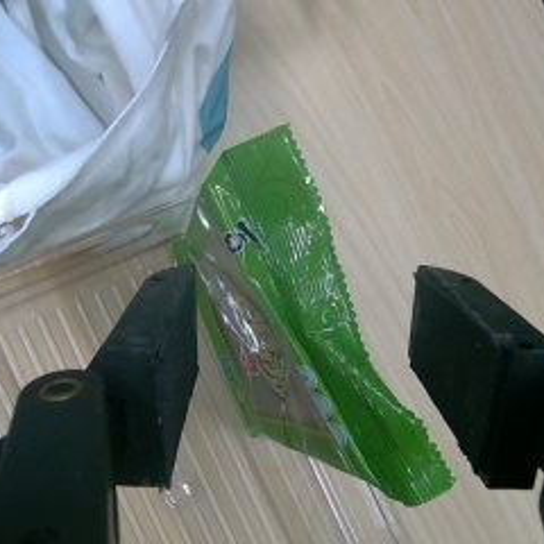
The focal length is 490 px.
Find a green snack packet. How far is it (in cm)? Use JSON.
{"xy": [293, 329], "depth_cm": 14.7}
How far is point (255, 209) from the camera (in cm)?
14.8
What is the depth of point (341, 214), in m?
0.312
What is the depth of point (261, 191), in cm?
14.6
